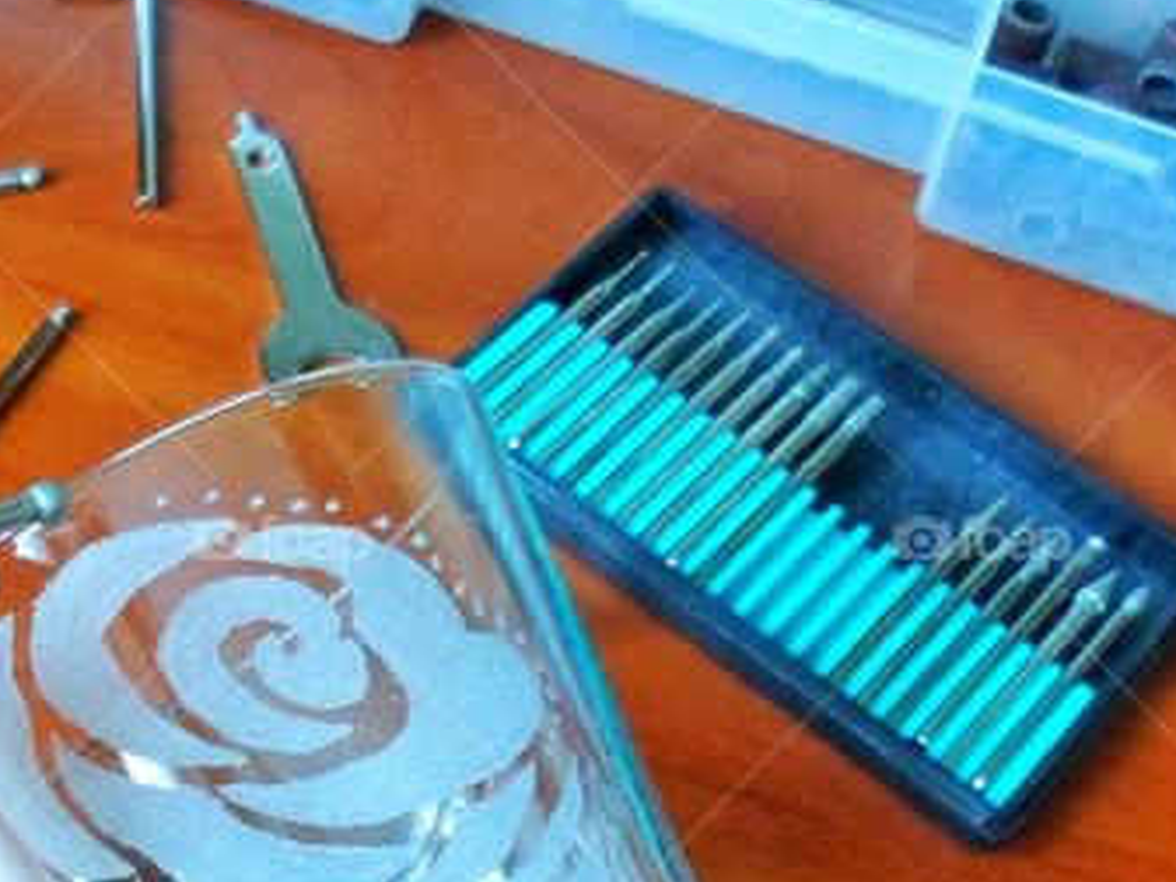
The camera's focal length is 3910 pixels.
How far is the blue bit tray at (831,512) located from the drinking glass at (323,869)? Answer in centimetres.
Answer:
12.1 centimetres
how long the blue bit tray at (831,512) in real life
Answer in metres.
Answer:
0.088 metres
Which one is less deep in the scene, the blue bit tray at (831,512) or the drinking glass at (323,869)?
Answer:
the drinking glass
